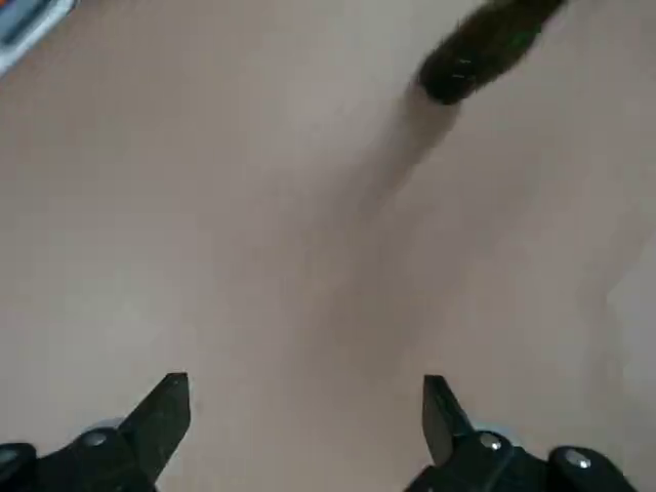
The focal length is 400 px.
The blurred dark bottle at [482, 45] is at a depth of 18.3 in.
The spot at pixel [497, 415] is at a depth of 24.9 in.
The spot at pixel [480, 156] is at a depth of 24.2 in.
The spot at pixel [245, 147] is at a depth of 21.1 in.
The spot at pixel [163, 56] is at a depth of 20.2 in.
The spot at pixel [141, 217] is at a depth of 20.1 in.
